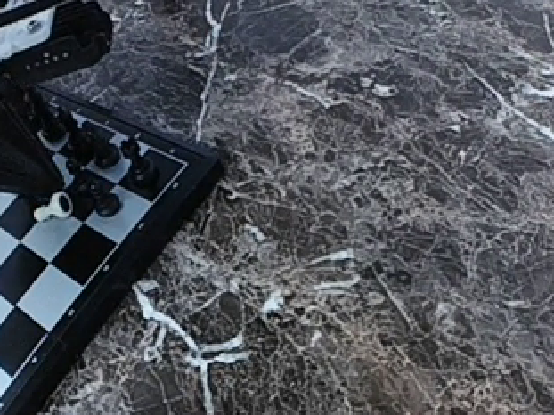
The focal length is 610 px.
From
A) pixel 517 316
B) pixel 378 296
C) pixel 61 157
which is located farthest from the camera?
pixel 61 157

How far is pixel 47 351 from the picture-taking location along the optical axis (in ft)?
1.006

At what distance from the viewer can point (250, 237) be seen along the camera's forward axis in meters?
0.344

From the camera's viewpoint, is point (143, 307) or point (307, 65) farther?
point (307, 65)

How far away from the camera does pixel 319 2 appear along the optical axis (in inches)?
18.31

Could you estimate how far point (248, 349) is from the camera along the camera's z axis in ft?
0.995

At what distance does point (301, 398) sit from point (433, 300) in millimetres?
83

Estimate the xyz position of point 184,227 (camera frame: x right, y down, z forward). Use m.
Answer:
(-0.055, 0.011, 0.358)

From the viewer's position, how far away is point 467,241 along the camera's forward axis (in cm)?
31.6

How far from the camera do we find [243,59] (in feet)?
1.439

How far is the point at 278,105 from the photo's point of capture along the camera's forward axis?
0.403 m

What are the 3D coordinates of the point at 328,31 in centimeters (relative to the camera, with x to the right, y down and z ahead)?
(3.7, -13.1, 44.1)

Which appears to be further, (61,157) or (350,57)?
(350,57)

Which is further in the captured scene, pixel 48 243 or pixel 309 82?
pixel 309 82

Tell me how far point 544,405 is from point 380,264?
0.368ft

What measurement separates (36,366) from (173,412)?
0.263 feet

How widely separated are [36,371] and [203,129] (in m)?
0.189

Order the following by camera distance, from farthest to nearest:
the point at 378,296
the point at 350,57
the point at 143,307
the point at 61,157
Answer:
the point at 350,57 > the point at 61,157 > the point at 143,307 > the point at 378,296

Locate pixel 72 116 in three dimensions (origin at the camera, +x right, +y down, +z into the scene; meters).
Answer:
(-0.144, -0.065, 0.412)

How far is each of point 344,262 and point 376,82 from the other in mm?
139

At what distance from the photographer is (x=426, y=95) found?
0.384 metres

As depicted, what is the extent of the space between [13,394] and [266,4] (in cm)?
34.4

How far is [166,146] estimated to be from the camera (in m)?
0.376
